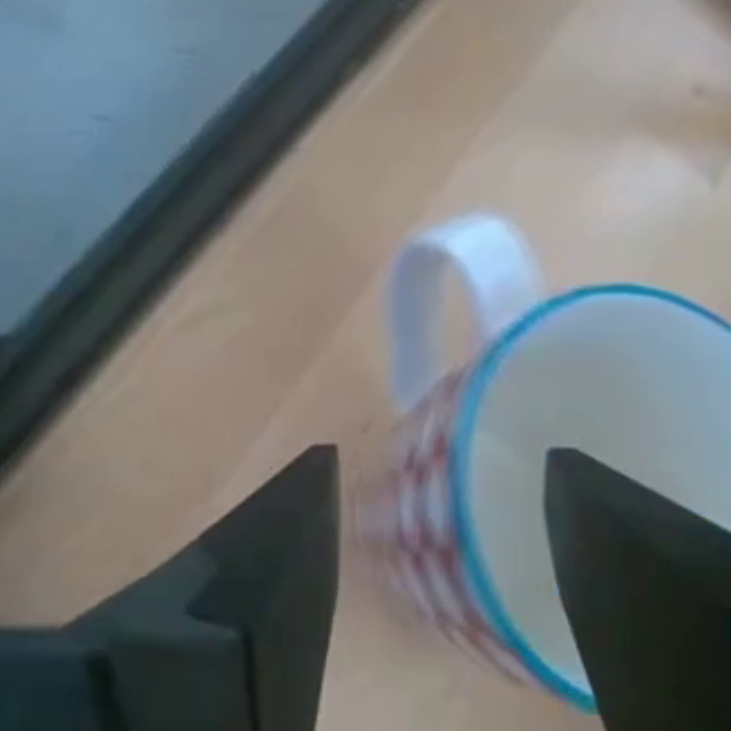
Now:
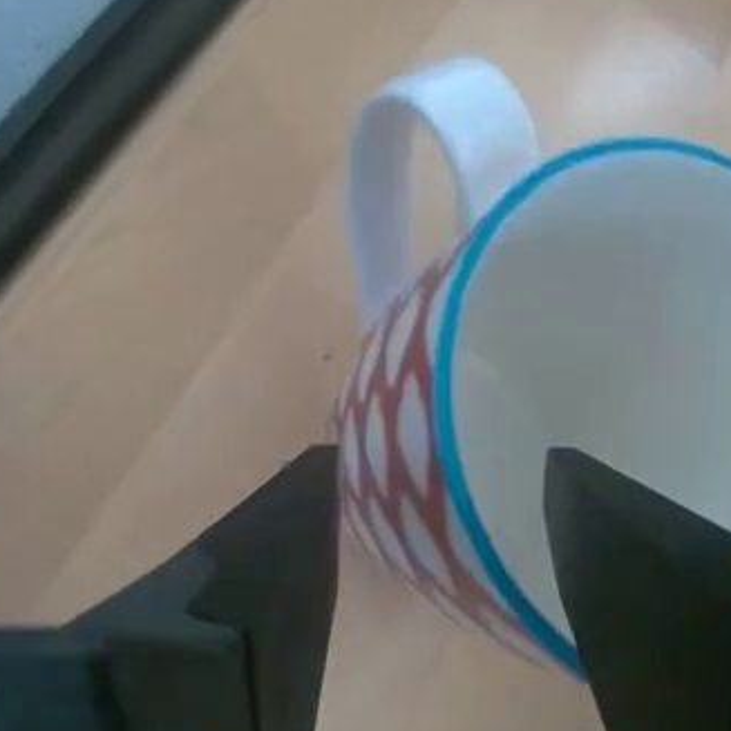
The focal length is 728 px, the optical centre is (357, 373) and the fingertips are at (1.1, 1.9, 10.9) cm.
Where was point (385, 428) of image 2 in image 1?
[413, 493]
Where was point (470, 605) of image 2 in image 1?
[480, 631]
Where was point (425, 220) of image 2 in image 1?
[449, 338]
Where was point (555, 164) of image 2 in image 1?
[550, 305]
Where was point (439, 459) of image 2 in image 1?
[456, 520]
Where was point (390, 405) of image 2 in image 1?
[421, 479]
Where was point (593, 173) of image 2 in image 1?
[581, 310]
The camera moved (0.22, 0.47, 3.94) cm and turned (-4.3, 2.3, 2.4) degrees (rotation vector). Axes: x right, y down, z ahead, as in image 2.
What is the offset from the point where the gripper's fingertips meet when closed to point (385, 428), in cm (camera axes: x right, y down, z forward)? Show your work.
Match in image 1: (413, 493)
Lens distortion: small
Corrected for the turn = (413, 493) rotated by (4.3, -2.3, -2.4) degrees = (387, 435)
Parallax in y = 435 - 428 = 7 px, too small to triangulate
Depth by eye ≈ 11.4 cm
Right of the camera = (x - centre x) · depth / focal length = (385 - 357) · 11.4 / 728 = 0.4 cm
Down from the camera = (y - centre y) · depth / focal length = (428 - 373) · 11.4 / 728 = 0.9 cm
From the fingertips = (right, down, depth) - fingertips = (0.4, 0.9, 11.4) - (1.1, 1.9, 10.9) = (-0.7, -1.0, 0.5) cm
Between the fingers? maybe
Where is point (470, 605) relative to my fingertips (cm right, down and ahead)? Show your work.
Match in image 1: (480, 631)
Lens distortion: small
Corrected for the turn = (480, 631) rotated by (4.3, -2.3, -2.4) degrees = (457, 565)
Parallax in y = 565 - 605 = -40 px
Pixels from centre = 565 - 373 = 192 px
Depth = (focal length · move down - pixels from centre · move ahead) / parallax = (728 · 0.47 - 192 · 3.94) / (-40) = (342.16 - 756.48) / (-40) = -414.32 / (-40) = 10.4 cm
Right of the camera = (x - centre x) · depth / focal length = (470 - 357) · 10.4 / 728 = 1.6 cm
Down from the camera = (y - centre y) · depth / focal length = (605 - 373) · 10.4 / 728 = 3.3 cm
From the fingertips = (right, down, depth) - fingertips = (1.6, 3.3, 10.4) - (1.1, 1.9, 10.9) = (0.5, 1.4, -0.5) cm
Between the fingers? maybe
